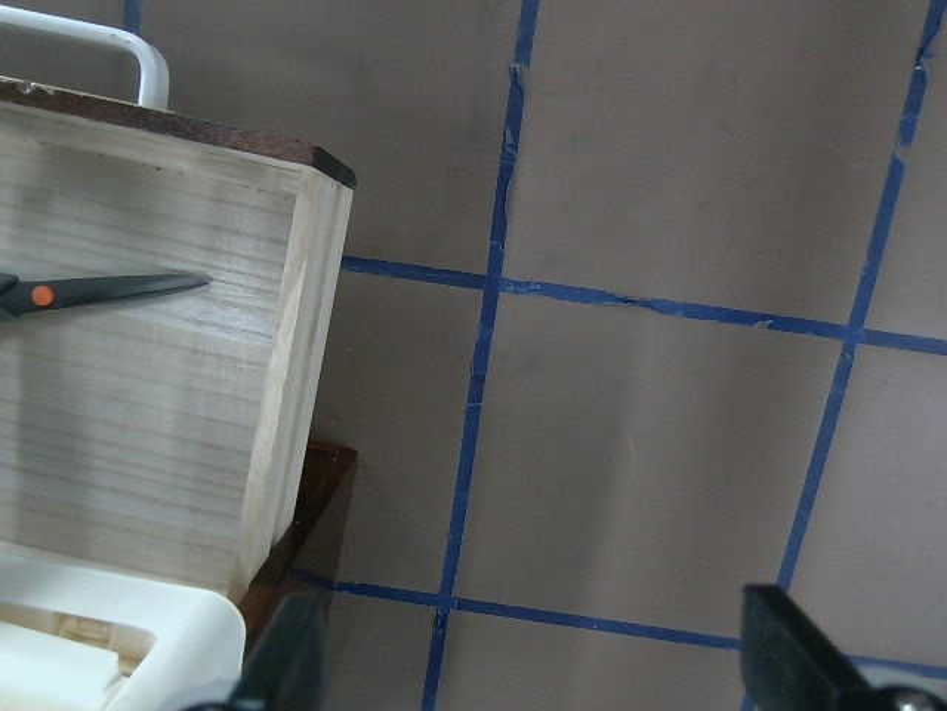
**Question:** Give me the fingertip distance to the scissors at (21, 296).
1: 8.7 centimetres
2: 61.4 centimetres
3: 16.7 centimetres
4: 32.0 centimetres
**Answer:** 4

**Question:** What direction, left or right, puts the gripper in line with the white bar handle at (153, 88)?
1: left
2: right
**Answer:** 1

**Question:** quick one: wrist camera frame, up or down for the fingers to point at the white bar handle at (153, 88)
1: down
2: up
**Answer:** 2

**Question:** Tell me whether the jaws would still fall short of the white bar handle at (153, 88) once pushed 10 centimetres along their axis.
1: Yes
2: No
**Answer:** 1

